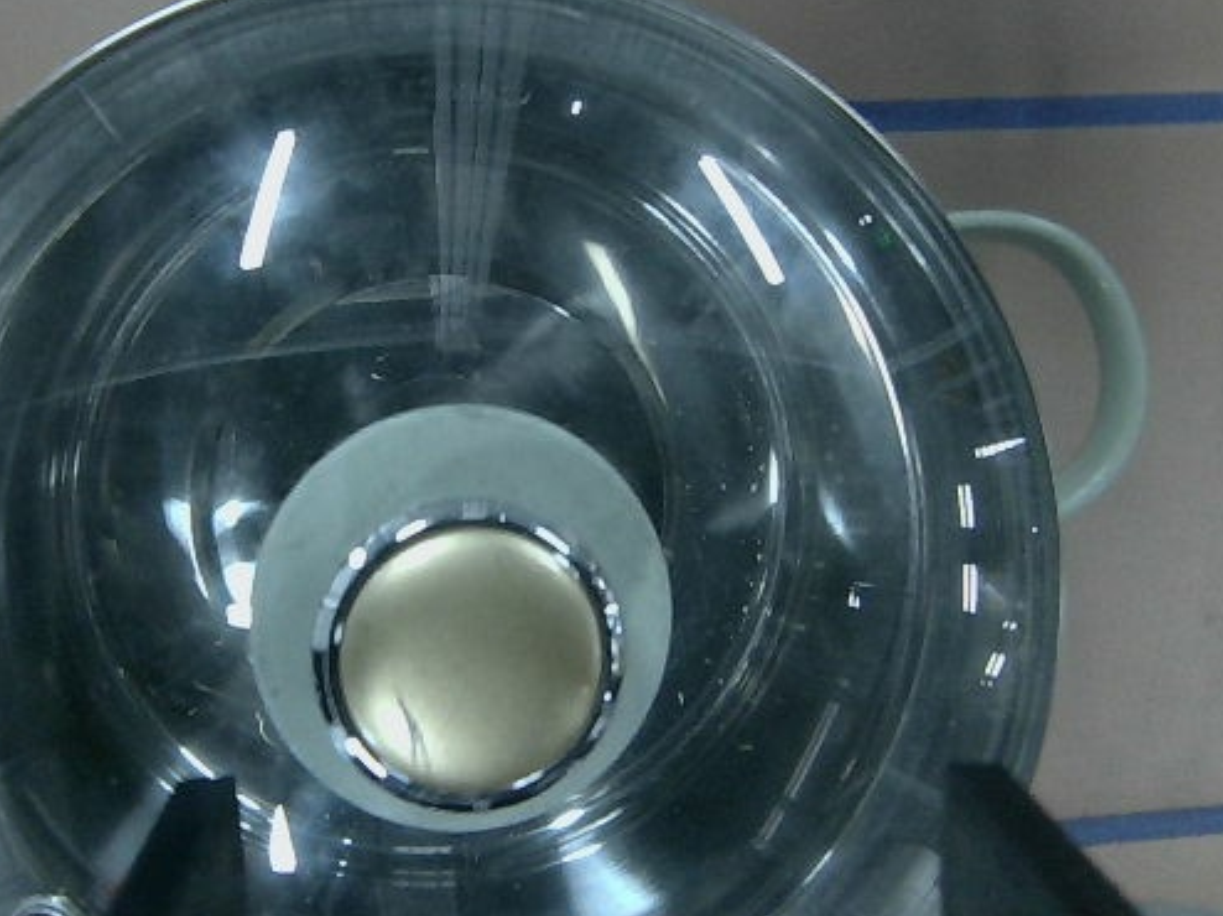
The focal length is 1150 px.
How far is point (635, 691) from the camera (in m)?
0.17
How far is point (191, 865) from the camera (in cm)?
12.4
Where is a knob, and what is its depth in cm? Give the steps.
Position in the image: (469, 652)
Endpoints: (466, 526), (466, 800)
Apparent size = 800 - 526 = 274 px
True size: about 3.9 cm
Depth = focal length * true size / apparent size = 1150 * 3.9 / 274 = 16.4 cm
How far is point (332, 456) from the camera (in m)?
0.17
